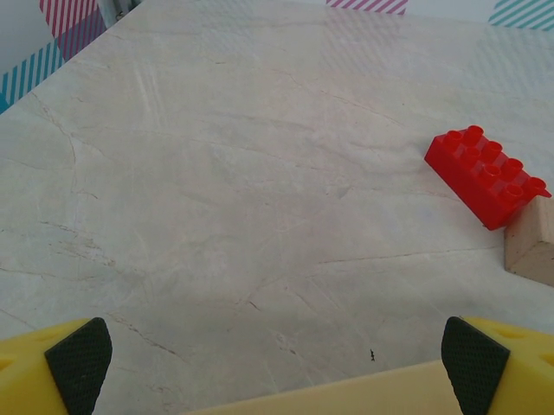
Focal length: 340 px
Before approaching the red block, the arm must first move 12 cm right and 0 cm up.
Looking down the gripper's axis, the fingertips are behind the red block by 11 cm.
